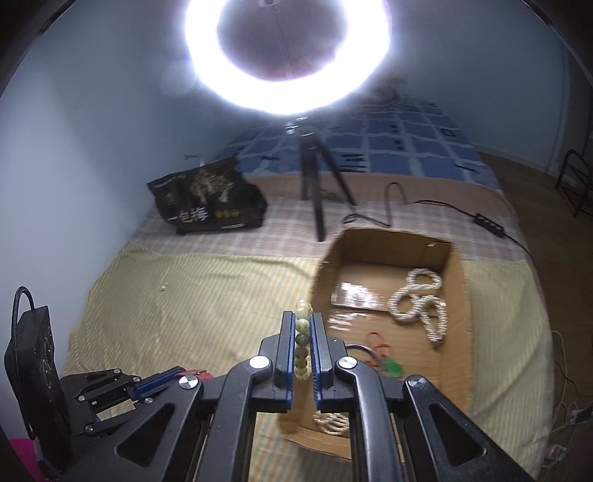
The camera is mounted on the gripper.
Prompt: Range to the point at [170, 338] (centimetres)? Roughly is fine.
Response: 31 centimetres

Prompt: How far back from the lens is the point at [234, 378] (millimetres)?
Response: 68 millimetres

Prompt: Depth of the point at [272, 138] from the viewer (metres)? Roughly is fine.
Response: 0.79 metres

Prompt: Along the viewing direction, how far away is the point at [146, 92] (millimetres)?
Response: 451 millimetres

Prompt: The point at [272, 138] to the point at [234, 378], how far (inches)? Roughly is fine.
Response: 35 inches

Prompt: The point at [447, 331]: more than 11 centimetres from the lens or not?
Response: yep

